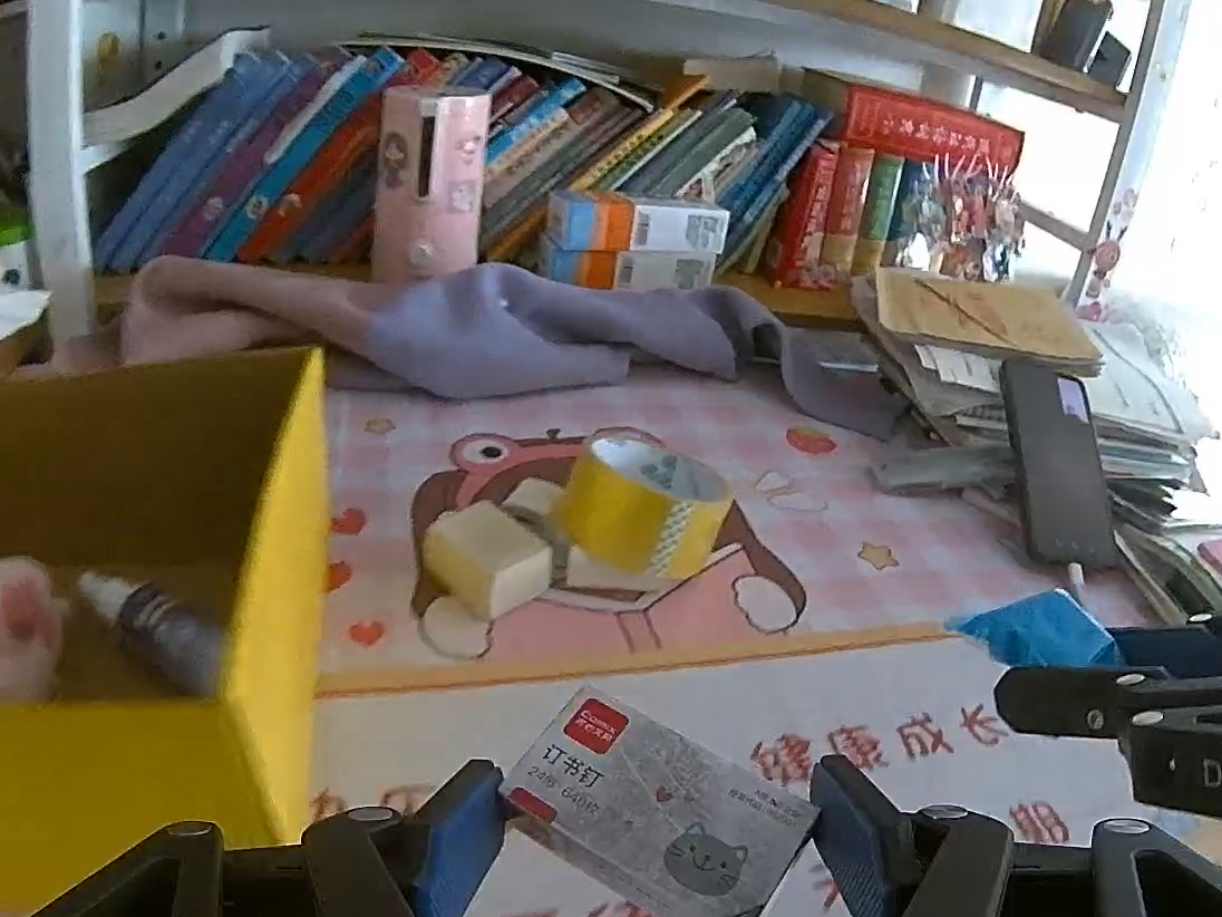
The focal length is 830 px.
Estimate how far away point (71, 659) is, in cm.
30.6
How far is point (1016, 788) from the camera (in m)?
0.36
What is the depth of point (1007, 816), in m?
0.34
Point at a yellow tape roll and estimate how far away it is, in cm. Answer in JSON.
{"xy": [639, 505], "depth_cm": 39.0}
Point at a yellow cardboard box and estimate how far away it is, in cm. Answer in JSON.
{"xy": [181, 475], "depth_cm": 34.7}
